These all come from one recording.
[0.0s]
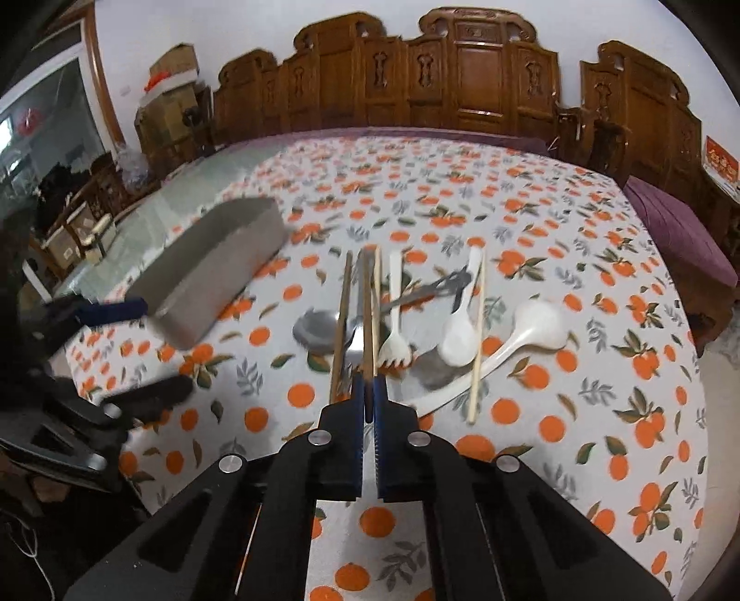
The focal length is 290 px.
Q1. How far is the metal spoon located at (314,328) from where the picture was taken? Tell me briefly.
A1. 24.2 centimeters or so.

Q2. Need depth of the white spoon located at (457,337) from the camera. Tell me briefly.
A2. Somewhere near 20.9 centimeters.

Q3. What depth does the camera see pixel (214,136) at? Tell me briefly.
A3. Somewhere near 157.0 centimeters.

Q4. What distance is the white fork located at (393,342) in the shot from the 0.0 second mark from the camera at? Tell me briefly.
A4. Roughly 22.1 centimeters from the viewpoint.

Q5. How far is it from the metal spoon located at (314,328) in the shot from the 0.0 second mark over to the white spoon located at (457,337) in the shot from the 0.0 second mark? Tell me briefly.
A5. About 11.9 centimeters apart.

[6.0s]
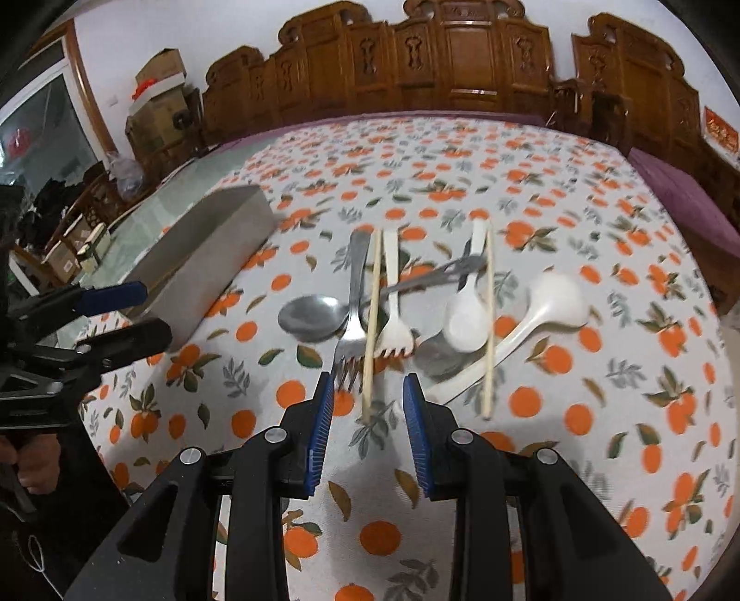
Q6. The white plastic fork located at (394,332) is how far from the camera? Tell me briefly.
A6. I'd say 19.1 centimeters.

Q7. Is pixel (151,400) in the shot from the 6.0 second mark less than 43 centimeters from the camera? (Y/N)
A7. Y

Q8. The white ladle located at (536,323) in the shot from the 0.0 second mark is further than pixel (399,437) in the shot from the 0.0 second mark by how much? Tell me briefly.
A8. About 11.0 centimeters further away.

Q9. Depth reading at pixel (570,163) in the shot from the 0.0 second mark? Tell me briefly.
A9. The depth is 55.7 centimeters.

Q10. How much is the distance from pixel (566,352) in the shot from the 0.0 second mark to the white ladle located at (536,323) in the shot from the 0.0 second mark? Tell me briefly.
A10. Estimated: 4.0 centimeters.

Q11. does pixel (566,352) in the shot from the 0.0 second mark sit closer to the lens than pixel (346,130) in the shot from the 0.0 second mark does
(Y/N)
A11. Y

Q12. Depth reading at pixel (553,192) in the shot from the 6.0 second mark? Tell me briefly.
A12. About 27.2 centimeters.

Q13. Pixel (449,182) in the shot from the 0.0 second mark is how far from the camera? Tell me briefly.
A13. Estimated at 40.2 centimeters.

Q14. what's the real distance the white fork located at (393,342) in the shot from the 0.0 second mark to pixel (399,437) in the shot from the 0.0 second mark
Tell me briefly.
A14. They're about 13.8 centimeters apart.

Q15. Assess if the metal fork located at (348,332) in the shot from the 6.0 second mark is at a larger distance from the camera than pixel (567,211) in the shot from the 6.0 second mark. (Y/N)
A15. N

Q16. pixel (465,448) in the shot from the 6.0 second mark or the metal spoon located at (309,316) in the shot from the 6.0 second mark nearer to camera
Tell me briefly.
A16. Should be pixel (465,448) in the shot from the 6.0 second mark.

